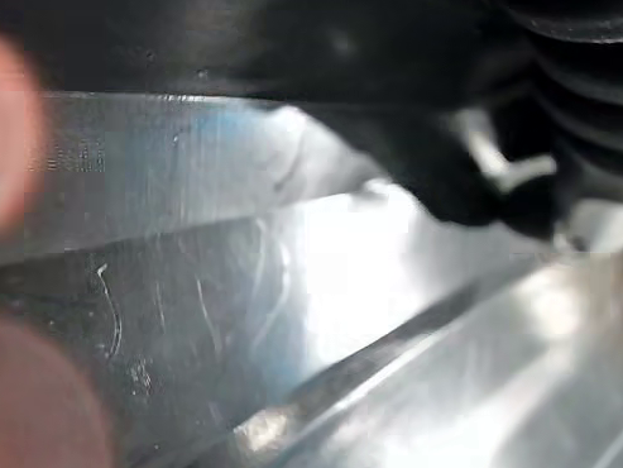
(1) Measure how far the point at 78,227 and the point at 161,415 are from each other. [millimetres]
Solution: They're about 34 millimeters apart.
(2) What's the spatial distance between the point at 290,158 and the point at 386,82? [millimetres]
Solution: Best guess: 27 millimeters.
(3) Find out if the point at 290,158 is farther than 110 millimeters from the camera
Solution: No
